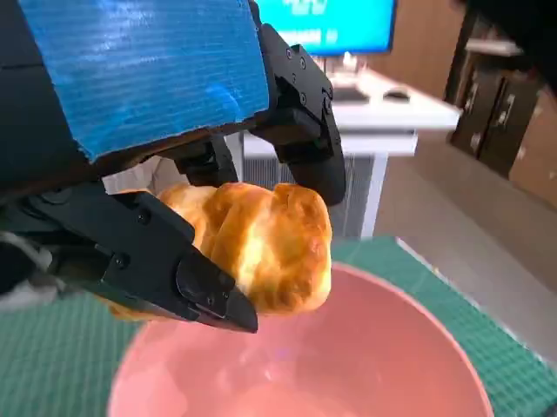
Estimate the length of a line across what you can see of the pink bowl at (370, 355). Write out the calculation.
Actual span ~ 19.1 cm
Edge pixels: (133, 340), (454, 340)
Apparent span = 454 - 133 = 321 px
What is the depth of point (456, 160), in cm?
299.9
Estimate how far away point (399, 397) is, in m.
0.227
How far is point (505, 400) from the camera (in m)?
0.278
